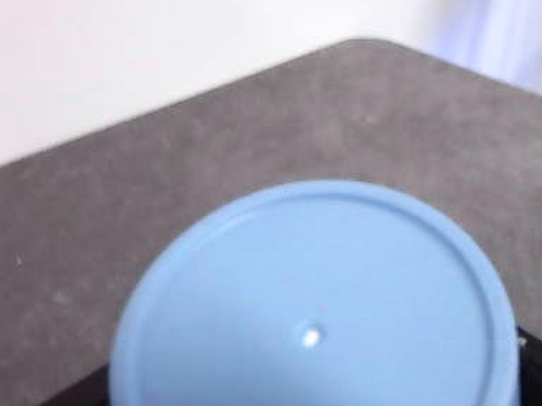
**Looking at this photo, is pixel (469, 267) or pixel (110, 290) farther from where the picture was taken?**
pixel (110, 290)

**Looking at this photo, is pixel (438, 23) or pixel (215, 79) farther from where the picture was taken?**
pixel (438, 23)

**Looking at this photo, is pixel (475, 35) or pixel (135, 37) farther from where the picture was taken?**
pixel (475, 35)

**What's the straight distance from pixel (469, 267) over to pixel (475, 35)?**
44.5 in

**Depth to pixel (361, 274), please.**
3.7 in

